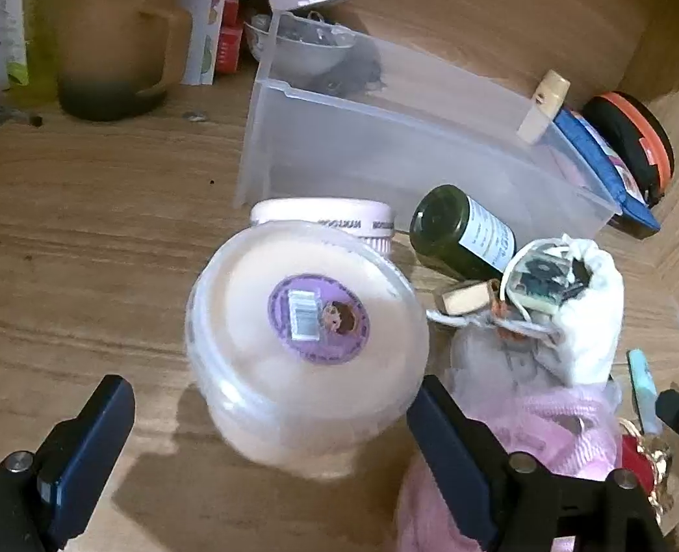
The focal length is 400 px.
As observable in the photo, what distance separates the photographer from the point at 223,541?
0.11 metres

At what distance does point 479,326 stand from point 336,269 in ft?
0.27

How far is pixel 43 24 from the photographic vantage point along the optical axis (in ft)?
0.61

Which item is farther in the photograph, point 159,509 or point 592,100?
point 592,100

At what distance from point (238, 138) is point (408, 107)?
164 millimetres

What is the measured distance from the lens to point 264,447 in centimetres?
8.7

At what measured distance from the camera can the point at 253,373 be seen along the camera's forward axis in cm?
8.8

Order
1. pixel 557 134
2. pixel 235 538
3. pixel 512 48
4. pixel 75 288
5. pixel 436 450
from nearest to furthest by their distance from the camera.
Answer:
pixel 436 450
pixel 235 538
pixel 75 288
pixel 557 134
pixel 512 48

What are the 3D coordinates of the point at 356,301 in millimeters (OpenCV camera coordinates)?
(5, 7, 113)

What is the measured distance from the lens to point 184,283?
6.84 inches

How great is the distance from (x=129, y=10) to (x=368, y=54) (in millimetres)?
191

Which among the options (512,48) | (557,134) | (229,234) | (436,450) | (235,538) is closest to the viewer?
(436,450)

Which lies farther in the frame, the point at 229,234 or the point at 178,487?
the point at 229,234

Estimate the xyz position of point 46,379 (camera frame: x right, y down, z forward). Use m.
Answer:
(-0.112, 0.042, 0.121)

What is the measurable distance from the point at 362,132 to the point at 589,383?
163 mm

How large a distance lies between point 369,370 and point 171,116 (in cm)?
24.8

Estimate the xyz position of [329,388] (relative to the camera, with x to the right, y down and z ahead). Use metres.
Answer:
(-0.002, 0.027, 0.094)

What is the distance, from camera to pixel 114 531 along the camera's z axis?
98 mm

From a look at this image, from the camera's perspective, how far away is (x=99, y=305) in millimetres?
150

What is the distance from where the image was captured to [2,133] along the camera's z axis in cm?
19.5

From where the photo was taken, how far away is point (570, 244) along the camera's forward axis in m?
0.19

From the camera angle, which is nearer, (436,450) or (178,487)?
(436,450)

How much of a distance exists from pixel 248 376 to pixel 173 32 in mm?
200
